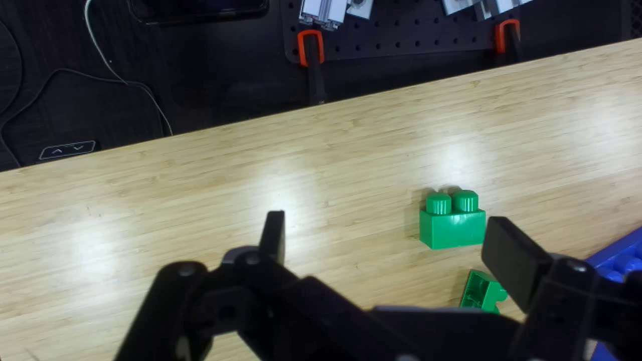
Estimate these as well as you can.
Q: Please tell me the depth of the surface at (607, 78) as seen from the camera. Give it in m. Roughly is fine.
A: About 0.43 meters
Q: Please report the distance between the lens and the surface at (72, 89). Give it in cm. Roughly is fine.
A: About 103 centimeters
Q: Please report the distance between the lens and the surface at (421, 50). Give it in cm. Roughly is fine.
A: About 113 centimeters
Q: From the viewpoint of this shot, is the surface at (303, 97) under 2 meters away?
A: Yes
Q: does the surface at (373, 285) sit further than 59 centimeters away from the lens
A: No
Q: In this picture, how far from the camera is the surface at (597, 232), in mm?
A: About 471 millimeters
